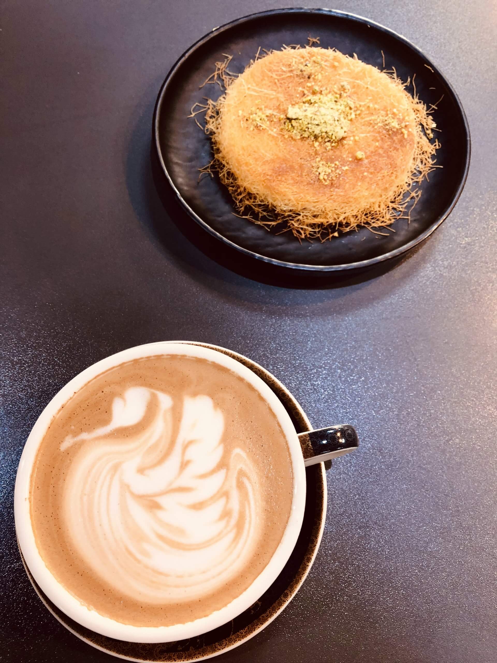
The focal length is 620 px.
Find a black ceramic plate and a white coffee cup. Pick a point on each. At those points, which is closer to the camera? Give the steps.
Black ceramic plate: pixel (346, 40), depth: about 35.0 cm
White coffee cup: pixel (178, 628), depth: about 22.0 cm
Depths: 22.0 < 35.0
Answer: white coffee cup
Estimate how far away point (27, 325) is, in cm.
31.0
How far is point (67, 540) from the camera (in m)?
0.231
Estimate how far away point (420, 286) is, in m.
0.333
